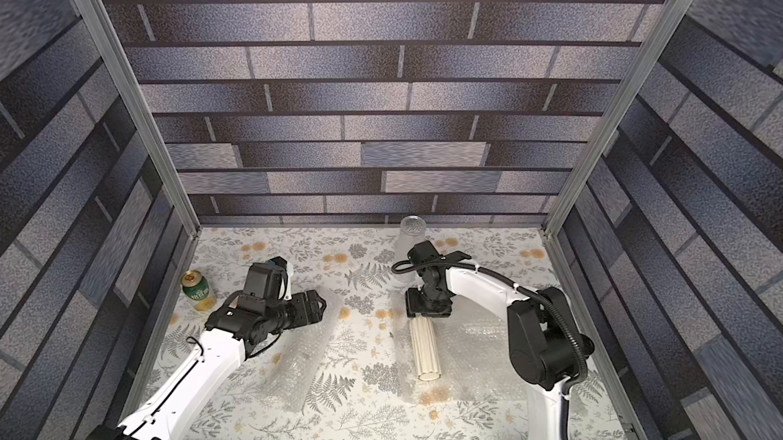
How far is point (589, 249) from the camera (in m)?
1.084
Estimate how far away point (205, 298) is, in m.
0.993
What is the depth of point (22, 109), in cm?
62.2
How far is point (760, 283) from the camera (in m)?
0.619
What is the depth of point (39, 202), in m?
0.656
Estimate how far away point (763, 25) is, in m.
0.614
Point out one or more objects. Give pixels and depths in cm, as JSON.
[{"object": "green drink can", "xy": [195, 286], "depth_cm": 95.5}]
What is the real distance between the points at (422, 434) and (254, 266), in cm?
53.2
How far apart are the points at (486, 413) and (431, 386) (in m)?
0.134
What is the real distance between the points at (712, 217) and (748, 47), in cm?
29.0
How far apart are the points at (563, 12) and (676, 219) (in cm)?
50.0
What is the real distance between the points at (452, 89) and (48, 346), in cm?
102.6
